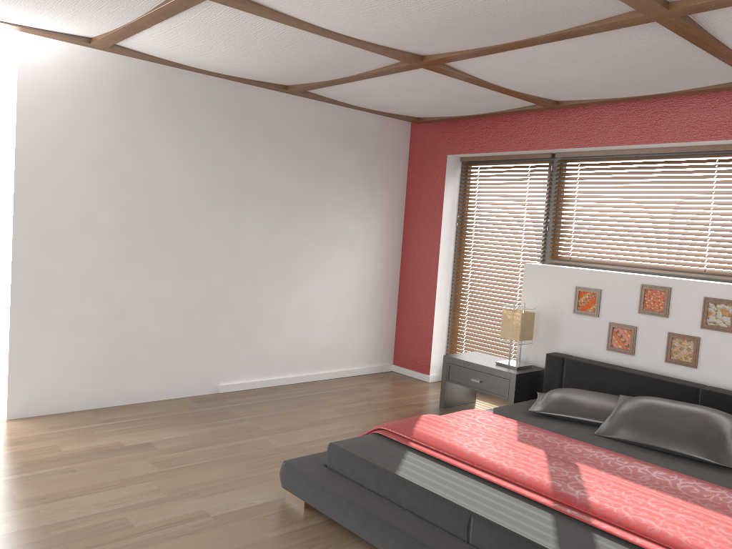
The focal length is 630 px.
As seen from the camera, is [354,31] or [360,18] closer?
[360,18]

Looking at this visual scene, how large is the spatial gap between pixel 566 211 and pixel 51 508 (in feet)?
13.4

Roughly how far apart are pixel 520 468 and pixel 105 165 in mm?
3280

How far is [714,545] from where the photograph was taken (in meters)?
2.23

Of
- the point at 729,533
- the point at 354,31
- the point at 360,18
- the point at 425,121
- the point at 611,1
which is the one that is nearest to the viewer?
the point at 729,533

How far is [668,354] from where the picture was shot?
4.16 m

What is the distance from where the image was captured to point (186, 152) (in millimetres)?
4665

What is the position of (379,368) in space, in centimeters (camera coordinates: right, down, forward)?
(13, 91, 614)

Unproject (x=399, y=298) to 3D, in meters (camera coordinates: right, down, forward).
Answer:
(0.33, 0.24, 6.23)

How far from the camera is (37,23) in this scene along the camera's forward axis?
135 inches

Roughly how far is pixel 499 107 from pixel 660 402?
2411 mm

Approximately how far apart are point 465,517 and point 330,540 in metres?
0.66

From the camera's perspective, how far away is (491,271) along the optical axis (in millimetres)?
5602

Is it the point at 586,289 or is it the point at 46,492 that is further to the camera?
the point at 586,289

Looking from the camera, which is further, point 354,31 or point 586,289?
point 586,289

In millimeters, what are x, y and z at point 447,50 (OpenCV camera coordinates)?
(440, -1215, 3437)

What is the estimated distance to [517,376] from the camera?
4543 millimetres

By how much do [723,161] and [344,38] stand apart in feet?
8.72

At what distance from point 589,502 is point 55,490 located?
2.48m

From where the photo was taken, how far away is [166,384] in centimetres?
474

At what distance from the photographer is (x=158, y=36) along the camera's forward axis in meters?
3.50

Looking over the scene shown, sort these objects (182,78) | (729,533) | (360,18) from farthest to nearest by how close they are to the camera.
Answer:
(182,78) > (360,18) > (729,533)

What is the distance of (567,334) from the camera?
15.5 ft
